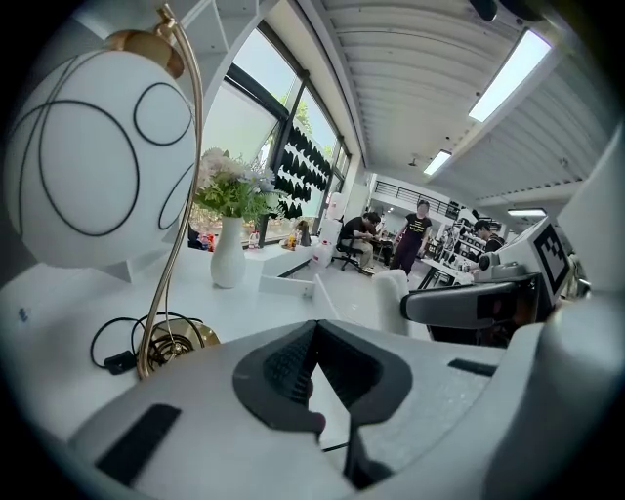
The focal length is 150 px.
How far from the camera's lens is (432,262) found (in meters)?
2.06

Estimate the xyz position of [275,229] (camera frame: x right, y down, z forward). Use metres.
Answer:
(-0.558, -0.277, 2.067)

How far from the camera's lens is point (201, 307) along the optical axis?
0.29 meters

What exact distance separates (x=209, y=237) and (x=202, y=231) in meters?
0.12

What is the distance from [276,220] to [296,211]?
1.406 feet

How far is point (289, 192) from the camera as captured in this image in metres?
1.95

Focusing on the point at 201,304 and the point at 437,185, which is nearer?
the point at 201,304

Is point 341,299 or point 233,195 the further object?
point 341,299

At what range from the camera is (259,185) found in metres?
0.29

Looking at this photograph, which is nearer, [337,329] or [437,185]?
[337,329]

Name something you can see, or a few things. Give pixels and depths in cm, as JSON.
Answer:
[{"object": "cylinder", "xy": [392, 299], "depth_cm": 12.1}]

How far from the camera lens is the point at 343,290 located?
2.09m

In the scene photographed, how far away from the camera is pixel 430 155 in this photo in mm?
2494

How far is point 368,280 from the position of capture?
103.46 inches

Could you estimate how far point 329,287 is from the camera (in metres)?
2.07

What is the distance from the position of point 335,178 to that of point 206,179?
342.1 centimetres

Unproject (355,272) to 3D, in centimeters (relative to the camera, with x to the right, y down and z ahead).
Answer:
(80.5, 46.5, 283.0)

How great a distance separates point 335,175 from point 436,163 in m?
2.16
